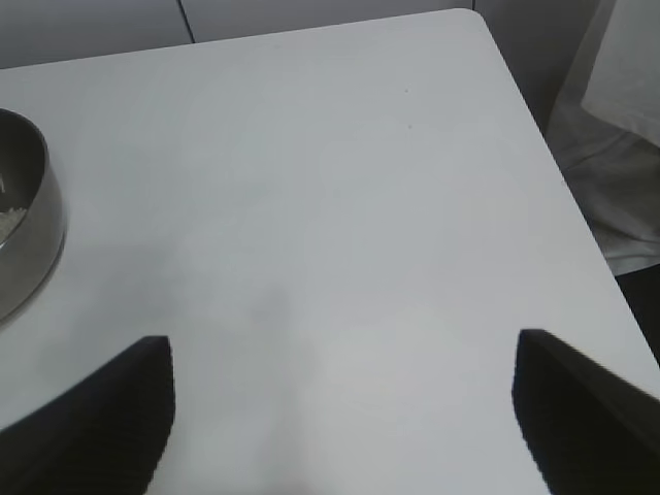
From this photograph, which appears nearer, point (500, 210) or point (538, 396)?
point (538, 396)

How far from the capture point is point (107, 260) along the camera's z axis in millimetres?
431

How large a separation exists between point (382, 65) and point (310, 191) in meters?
0.22

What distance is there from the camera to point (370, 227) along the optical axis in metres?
0.45

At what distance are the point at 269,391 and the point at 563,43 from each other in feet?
2.18

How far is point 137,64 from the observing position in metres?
0.63

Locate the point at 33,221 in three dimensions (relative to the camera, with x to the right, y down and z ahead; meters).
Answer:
(-0.218, -0.011, 0.388)

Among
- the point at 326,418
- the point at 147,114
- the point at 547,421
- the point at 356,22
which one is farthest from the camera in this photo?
the point at 356,22

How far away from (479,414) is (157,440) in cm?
27.0

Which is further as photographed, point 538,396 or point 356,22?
point 356,22

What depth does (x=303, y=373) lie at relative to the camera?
360mm

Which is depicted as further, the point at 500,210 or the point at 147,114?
the point at 147,114

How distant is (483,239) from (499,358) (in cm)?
10.7

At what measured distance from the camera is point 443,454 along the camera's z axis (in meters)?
0.32

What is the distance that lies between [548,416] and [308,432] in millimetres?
251

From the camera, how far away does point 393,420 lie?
0.34 metres

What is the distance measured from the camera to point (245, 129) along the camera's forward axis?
1.770ft

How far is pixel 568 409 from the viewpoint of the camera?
0.10m

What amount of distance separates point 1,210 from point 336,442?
0.36 meters

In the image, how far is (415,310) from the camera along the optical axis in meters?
0.39

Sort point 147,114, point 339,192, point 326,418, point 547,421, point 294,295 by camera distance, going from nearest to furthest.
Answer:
point 547,421 < point 326,418 < point 294,295 < point 339,192 < point 147,114

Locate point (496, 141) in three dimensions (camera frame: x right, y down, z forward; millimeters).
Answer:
(157, -91, 512)

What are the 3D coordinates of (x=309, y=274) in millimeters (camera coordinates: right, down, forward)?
(-18, 30, 415)
